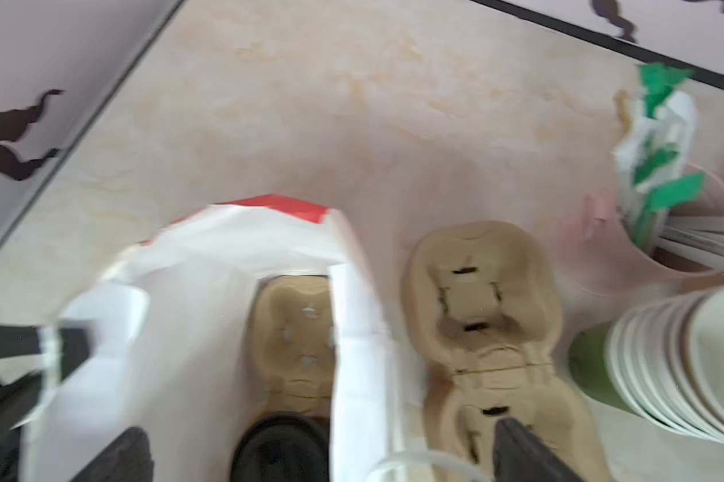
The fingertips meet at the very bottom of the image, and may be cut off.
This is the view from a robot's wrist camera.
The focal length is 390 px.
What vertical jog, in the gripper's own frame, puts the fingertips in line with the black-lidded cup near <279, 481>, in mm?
Down: 218 mm
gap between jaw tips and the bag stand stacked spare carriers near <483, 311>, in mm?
Approximately 284 mm
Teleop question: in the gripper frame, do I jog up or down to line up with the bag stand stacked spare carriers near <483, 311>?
Down
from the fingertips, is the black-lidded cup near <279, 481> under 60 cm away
Yes
